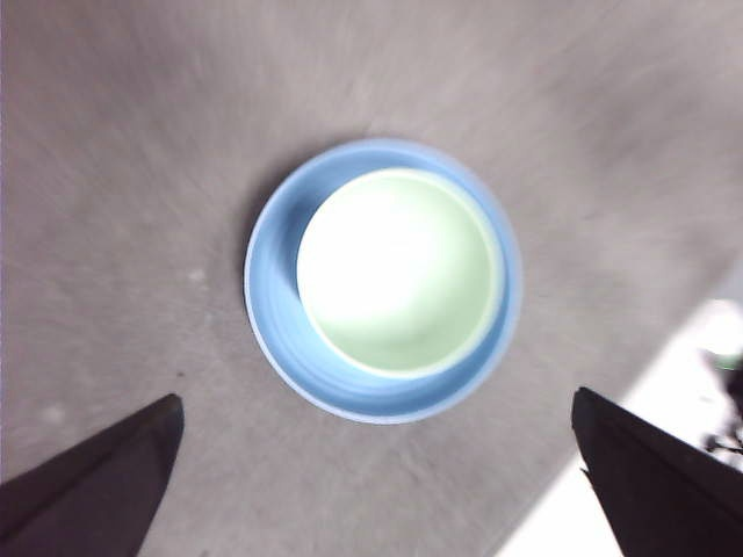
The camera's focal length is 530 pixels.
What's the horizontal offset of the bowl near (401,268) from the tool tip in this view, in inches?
right by 0.6 inches
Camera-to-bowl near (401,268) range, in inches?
15.7 inches
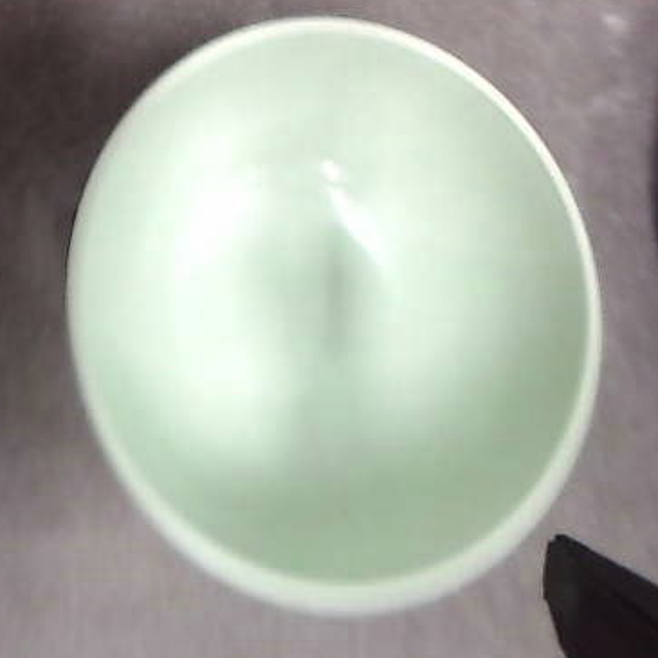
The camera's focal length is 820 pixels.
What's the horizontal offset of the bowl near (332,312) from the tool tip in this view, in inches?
right by 1.0 inches
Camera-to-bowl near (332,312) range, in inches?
9.9 inches
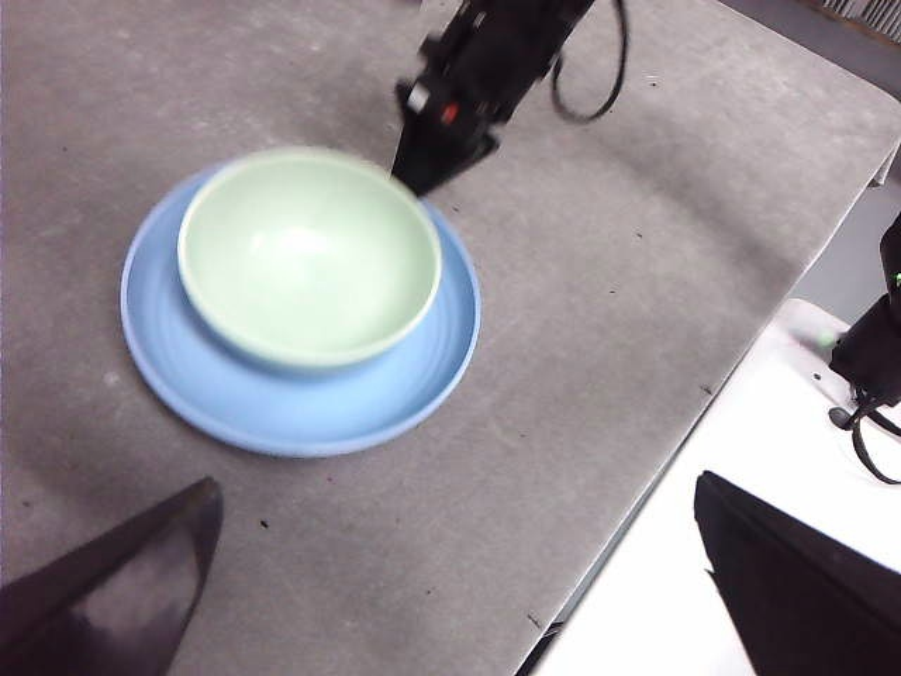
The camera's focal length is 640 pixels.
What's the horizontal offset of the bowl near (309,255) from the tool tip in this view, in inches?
left by 4.2 inches
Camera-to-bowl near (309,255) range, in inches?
17.5 inches
